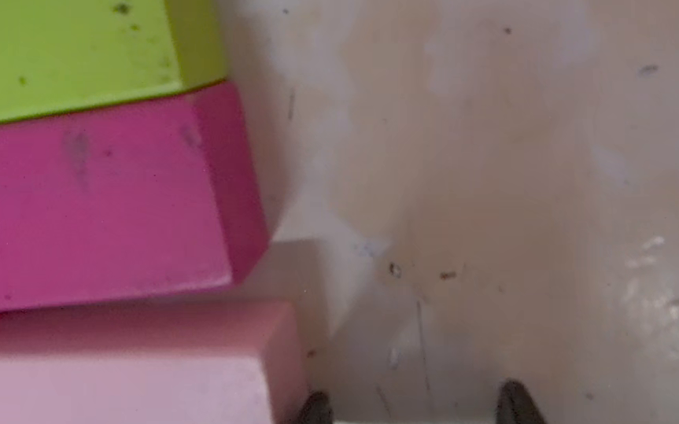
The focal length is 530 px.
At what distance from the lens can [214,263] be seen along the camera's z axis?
0.283 feet

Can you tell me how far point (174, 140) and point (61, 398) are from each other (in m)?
0.050

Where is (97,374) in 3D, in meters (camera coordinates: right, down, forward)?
(-0.040, 0.024, 0.099)

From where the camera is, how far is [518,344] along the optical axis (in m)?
0.096

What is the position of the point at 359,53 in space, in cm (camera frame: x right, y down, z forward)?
(0.4, -2.5, 8.5)

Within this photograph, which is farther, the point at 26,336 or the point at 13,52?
the point at 26,336

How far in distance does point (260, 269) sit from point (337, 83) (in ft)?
0.116

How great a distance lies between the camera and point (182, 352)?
9.5 centimetres

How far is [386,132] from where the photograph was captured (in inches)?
3.49

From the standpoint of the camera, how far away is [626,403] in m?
0.095

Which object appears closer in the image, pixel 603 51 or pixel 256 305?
pixel 603 51

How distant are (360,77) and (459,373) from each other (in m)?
0.054

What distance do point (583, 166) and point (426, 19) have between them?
0.034 meters

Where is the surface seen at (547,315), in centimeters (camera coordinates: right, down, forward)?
(3.7, 1.7, 9.3)

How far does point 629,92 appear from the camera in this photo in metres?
0.078

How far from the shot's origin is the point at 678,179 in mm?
81

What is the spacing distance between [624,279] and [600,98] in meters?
0.030

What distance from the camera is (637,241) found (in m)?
0.085

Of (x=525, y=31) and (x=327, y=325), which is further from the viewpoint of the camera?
(x=327, y=325)

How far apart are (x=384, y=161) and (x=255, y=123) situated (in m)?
0.023

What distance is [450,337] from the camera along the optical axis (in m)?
0.098
